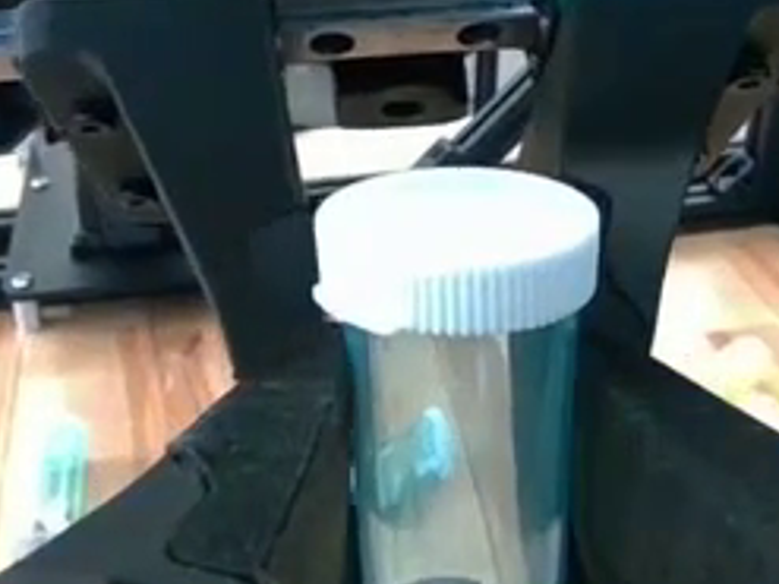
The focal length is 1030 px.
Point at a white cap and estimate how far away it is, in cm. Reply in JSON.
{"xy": [458, 247], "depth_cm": 9.5}
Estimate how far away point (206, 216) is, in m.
0.13
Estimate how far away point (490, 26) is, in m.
0.14
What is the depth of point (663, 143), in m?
0.14
